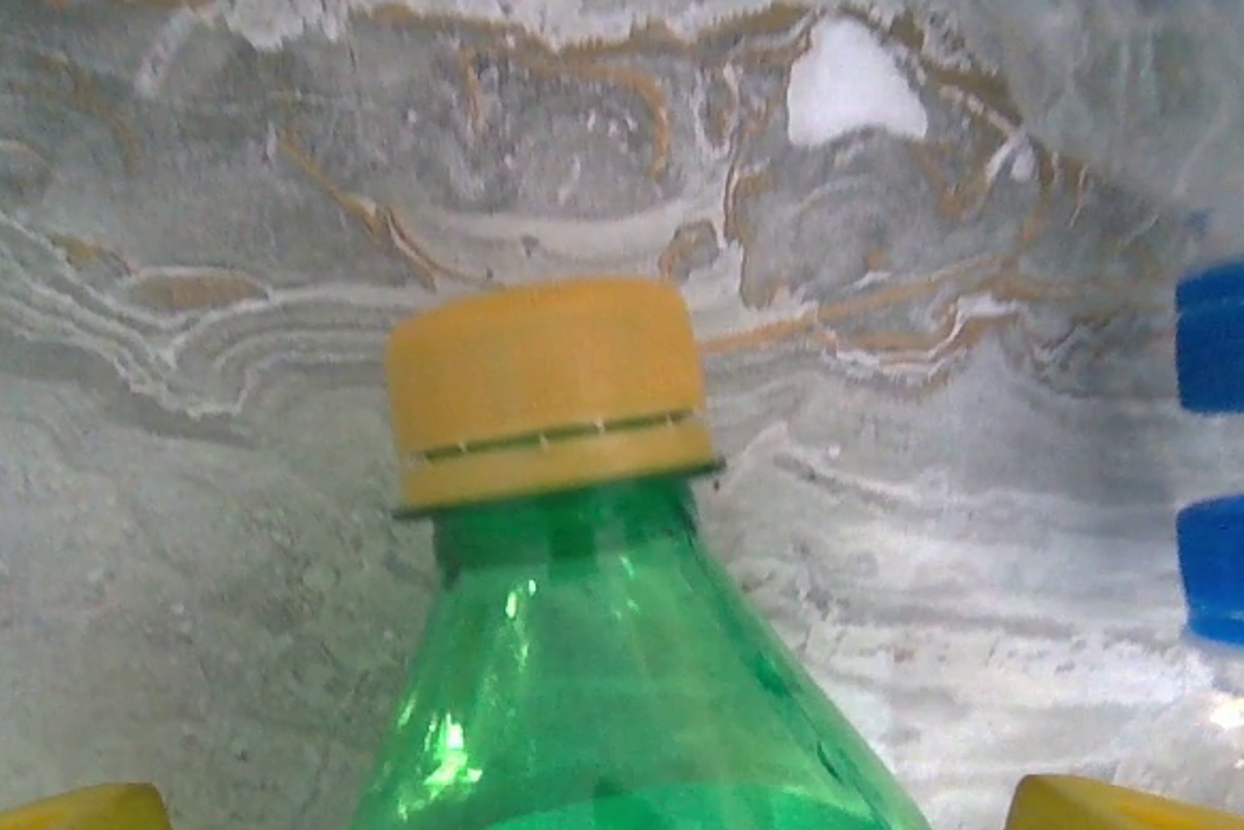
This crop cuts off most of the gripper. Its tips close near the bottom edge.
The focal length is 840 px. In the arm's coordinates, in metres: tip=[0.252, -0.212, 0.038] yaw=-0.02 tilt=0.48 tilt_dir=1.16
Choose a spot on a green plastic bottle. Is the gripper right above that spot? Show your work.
Green plastic bottle: at (619, 822)
Spot straight below the gripper: (583, 828)
Error right in the picture: about 0.003 m
Error up in the picture: about 0.003 m
Picture right, in the arm's axes = (cos(yaw), sin(yaw)) = (cos(-0.02), sin(-0.02)) = (1.000, -0.020)
Picture up, in the arm's axes = (-sin(yaw), cos(yaw)) = (0.020, 1.000)
Move = error right * picture right + error up * picture up = 0.003 * (1.000, -0.020) + 0.003 * (0.020, 1.000) = (0.003, 0.003) m
Goal = tip + move = (0.252, -0.212) + (0.003, 0.003) = (0.255, -0.209) m
Distance to move = sqrt(0.003^2 + 0.003^2) = 0.004 m
Lined up (within 0.02 m)? 0.004 < 0.02, so yes
